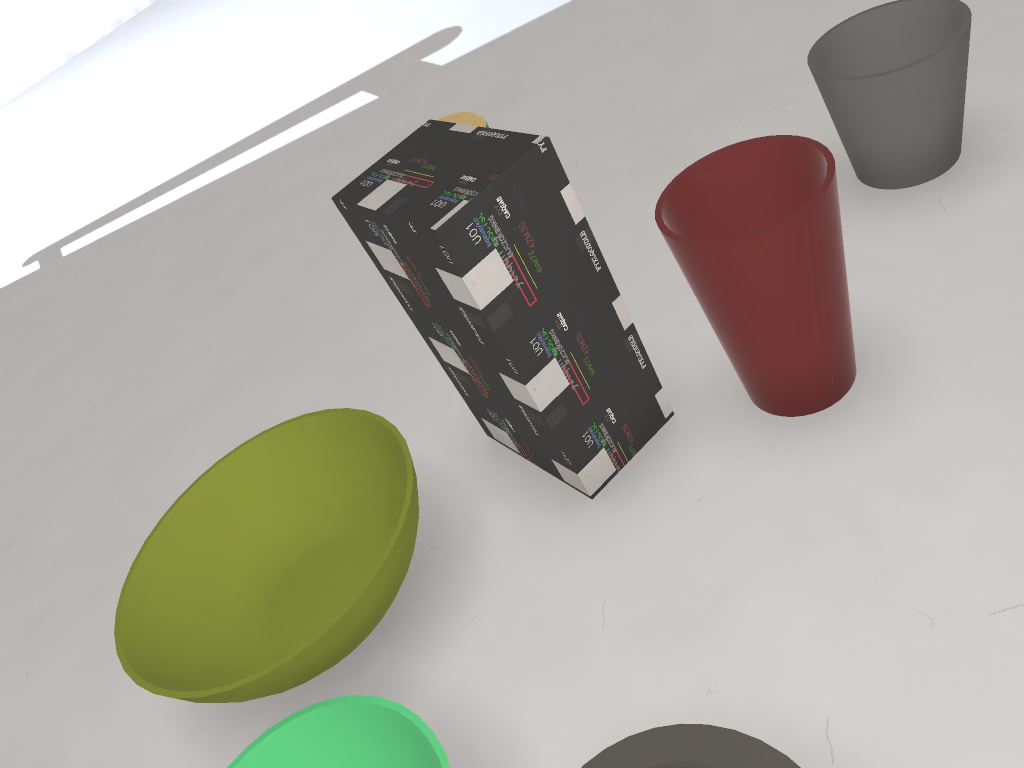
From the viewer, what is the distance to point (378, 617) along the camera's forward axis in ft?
1.290

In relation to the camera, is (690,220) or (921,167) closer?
(690,220)

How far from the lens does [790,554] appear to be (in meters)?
0.359

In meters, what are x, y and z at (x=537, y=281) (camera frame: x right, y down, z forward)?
(0.011, -0.043, 0.364)

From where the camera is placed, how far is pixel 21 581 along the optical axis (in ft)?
1.947

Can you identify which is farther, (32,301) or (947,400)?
(32,301)

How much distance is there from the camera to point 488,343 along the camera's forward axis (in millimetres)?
374

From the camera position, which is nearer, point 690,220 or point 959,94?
point 690,220

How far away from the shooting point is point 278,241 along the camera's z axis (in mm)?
823

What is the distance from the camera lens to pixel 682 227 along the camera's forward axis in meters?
0.388

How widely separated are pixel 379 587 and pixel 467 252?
149 mm

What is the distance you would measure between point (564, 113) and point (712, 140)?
178 millimetres

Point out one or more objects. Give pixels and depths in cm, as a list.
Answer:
- bowl [272, 561]: 48.5 cm
- box [511, 295]: 35.8 cm

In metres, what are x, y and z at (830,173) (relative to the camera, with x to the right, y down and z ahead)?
(0.123, -0.082, 0.340)

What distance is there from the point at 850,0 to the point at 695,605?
1.754ft

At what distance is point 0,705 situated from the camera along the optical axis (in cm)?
50.9

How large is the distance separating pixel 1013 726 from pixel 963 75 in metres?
0.328

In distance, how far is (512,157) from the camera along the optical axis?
344 millimetres
